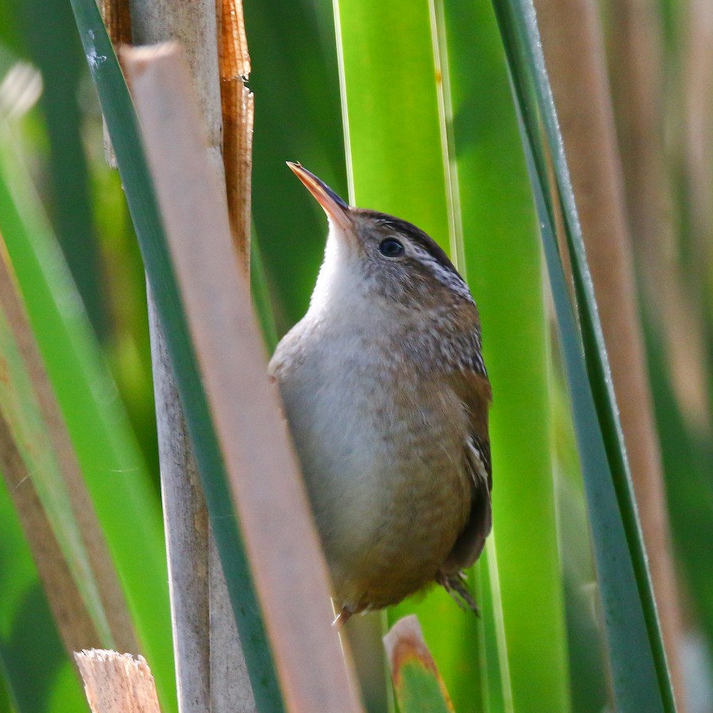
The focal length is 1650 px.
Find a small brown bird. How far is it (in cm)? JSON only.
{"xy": [389, 410], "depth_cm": 26.9}
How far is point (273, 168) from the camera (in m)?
0.272
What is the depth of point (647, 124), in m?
0.343
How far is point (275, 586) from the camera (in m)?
0.166
